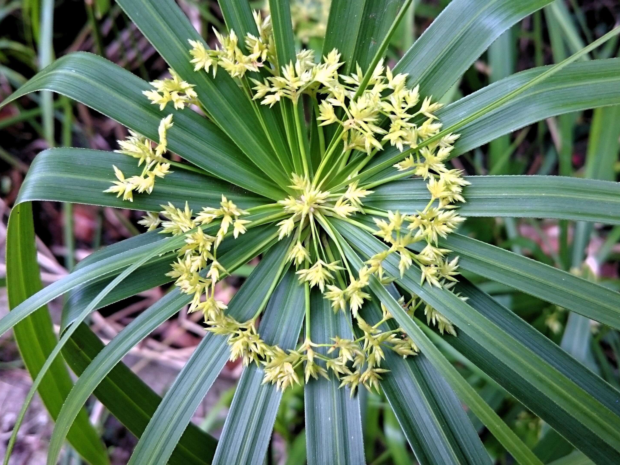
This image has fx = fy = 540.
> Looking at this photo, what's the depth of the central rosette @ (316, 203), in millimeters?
153 millimeters
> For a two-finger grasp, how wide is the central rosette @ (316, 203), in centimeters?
10.3 centimeters
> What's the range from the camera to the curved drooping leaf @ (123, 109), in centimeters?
14.7 centimeters
